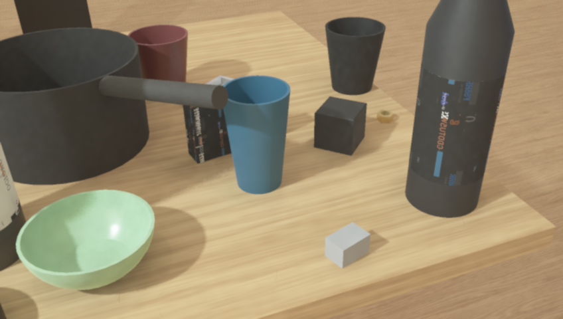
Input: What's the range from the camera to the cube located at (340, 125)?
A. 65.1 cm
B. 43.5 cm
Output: A.
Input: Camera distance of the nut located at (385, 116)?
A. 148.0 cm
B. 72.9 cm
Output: B.
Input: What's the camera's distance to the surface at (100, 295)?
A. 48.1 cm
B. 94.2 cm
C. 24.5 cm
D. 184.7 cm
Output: A.
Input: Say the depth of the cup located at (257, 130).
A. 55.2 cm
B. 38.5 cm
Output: A.
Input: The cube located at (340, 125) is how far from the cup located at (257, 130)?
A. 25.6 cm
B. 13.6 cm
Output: B.
